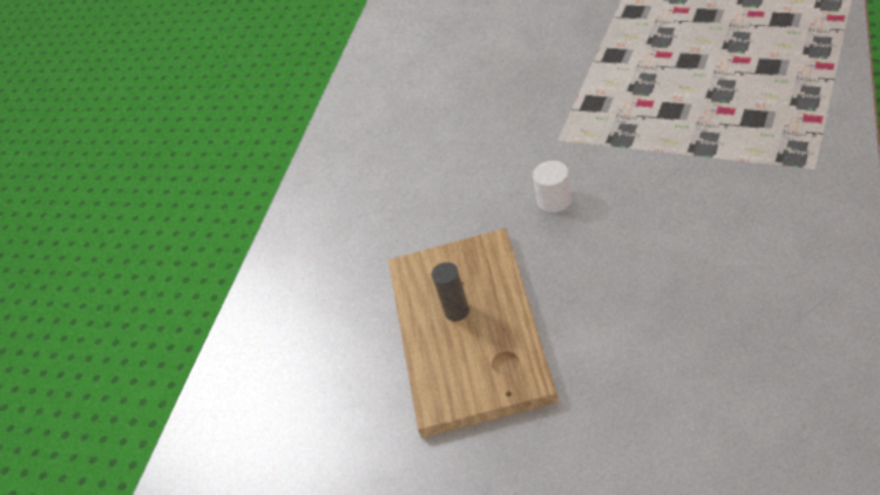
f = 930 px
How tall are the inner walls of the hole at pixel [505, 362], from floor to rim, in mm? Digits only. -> 5
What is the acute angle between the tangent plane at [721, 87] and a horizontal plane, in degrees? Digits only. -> 0
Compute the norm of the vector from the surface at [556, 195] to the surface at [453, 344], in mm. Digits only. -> 154
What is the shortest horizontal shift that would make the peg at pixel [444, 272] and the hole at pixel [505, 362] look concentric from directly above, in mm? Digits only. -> 62
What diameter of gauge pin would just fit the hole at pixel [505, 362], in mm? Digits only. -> 20
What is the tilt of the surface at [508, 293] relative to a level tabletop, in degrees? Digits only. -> 0
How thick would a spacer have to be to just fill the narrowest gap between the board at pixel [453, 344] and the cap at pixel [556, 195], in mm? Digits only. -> 38
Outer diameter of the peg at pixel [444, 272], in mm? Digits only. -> 20
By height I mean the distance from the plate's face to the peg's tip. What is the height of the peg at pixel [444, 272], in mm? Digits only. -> 45
